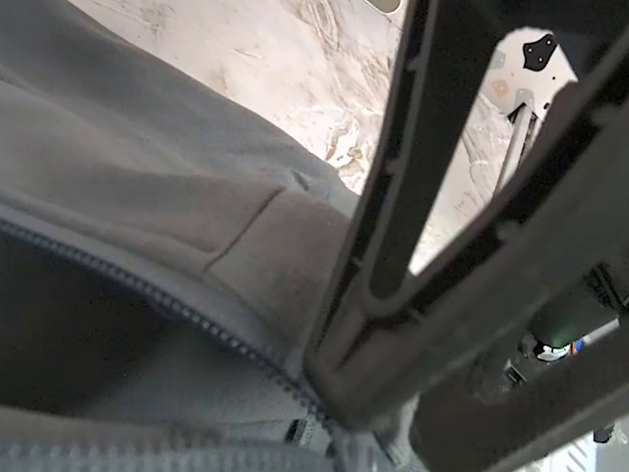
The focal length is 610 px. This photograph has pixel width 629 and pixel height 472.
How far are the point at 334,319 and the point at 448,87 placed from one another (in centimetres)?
3.7

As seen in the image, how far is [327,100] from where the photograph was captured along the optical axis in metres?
0.435

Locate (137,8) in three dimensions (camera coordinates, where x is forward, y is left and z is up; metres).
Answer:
(0.365, 0.103, 0.125)

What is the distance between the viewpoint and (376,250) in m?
0.085

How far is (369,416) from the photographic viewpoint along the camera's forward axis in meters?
0.078

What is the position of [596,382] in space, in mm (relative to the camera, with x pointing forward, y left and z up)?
(87, -41, -20)

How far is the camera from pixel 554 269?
0.067 meters

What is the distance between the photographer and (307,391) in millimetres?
91

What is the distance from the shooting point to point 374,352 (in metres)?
0.079

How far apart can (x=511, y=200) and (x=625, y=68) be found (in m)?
0.017

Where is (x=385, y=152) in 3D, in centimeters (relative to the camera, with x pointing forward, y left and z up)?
(8.9, -1.1, 1.1)

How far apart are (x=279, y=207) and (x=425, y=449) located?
0.152 ft

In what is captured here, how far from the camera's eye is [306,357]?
8.6 centimetres

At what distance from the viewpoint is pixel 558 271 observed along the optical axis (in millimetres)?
67

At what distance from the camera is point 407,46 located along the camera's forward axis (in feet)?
0.294
